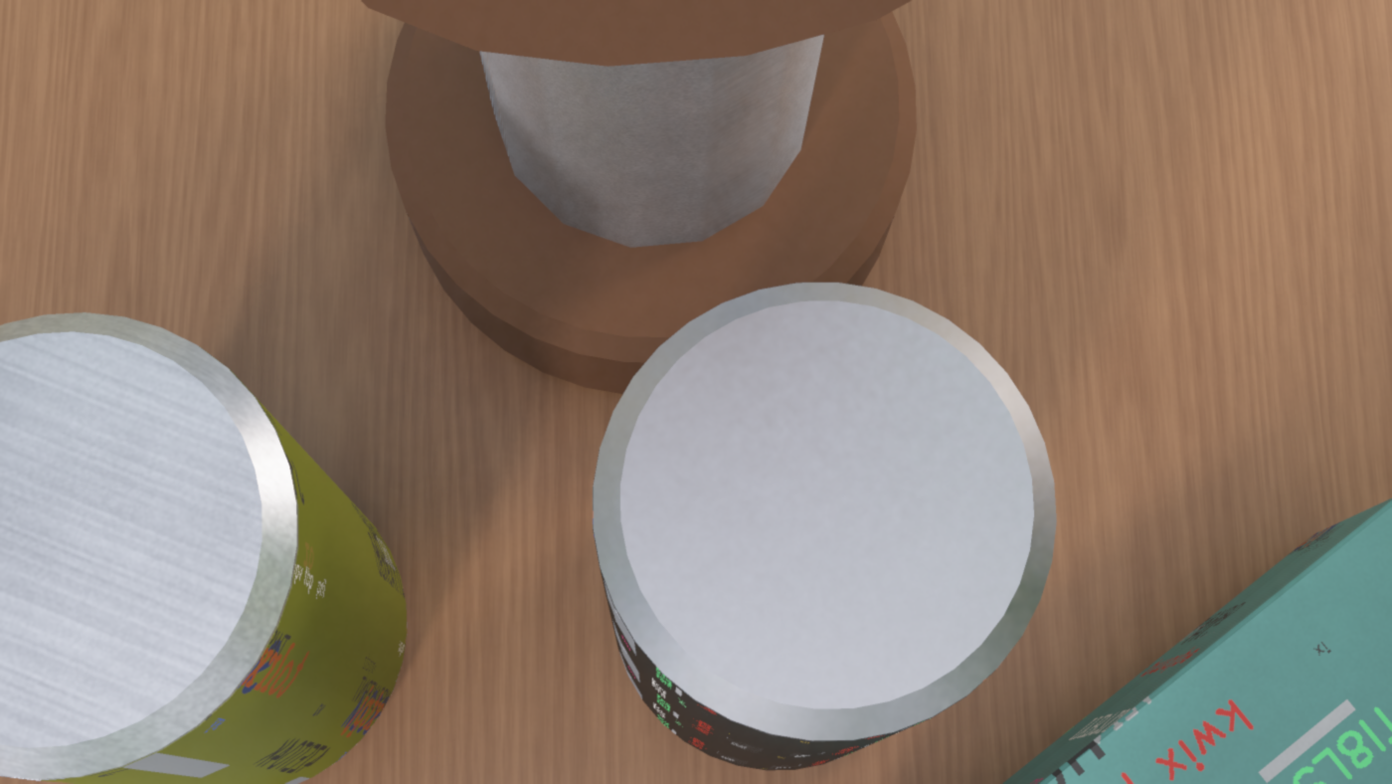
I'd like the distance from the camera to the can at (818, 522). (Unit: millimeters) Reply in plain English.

Looks like 253 mm.

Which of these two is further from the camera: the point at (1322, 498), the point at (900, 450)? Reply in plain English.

I'd go with the point at (1322, 498).

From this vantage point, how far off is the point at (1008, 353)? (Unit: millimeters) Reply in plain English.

The depth is 386 mm.

